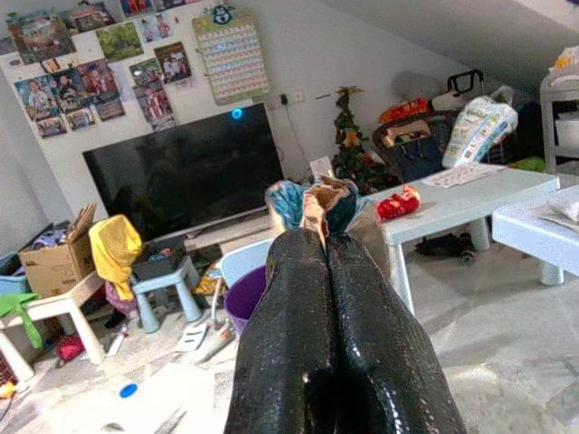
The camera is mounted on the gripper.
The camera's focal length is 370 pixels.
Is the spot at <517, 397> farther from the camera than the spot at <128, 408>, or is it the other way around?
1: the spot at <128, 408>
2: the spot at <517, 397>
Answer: 1
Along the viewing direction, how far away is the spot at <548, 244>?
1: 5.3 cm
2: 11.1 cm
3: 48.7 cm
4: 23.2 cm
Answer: 3
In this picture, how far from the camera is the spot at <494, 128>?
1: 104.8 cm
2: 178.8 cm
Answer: 2
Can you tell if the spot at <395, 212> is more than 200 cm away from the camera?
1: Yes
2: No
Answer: 2
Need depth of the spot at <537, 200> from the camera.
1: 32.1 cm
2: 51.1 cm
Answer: 2
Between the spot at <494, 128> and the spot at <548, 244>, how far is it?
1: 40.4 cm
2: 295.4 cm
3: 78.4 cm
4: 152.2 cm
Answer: 4
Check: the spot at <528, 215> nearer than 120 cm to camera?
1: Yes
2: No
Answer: 1
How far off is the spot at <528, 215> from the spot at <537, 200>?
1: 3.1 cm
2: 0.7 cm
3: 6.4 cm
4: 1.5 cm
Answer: 1
